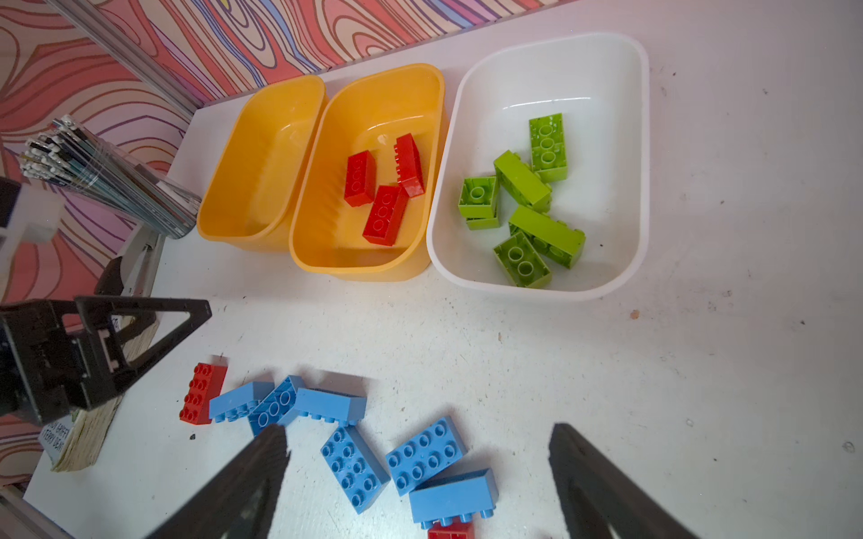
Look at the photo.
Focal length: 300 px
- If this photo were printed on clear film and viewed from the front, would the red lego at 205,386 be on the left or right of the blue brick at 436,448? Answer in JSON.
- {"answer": "left"}
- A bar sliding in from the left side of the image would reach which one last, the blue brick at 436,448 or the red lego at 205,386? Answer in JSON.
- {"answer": "the blue brick"}
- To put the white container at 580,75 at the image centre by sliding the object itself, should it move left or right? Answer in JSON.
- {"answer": "left"}
